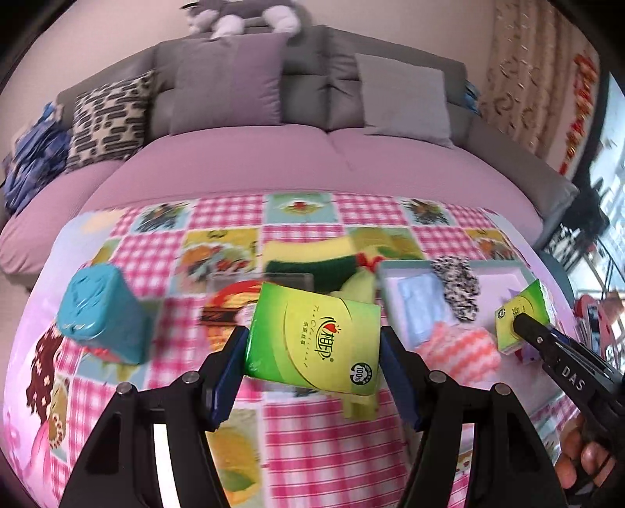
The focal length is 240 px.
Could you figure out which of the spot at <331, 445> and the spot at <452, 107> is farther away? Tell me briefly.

The spot at <452, 107> sits farther back.

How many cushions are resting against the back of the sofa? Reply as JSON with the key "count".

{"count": 3}

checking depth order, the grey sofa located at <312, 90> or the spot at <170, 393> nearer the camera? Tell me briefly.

The spot at <170, 393> sits closer.

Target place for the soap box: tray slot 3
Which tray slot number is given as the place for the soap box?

The soap box should go in tray slot 3.

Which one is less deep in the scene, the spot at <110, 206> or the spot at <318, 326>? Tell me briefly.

The spot at <318, 326> is closest.

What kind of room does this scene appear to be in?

A living room

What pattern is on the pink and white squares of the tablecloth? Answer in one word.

Gingham

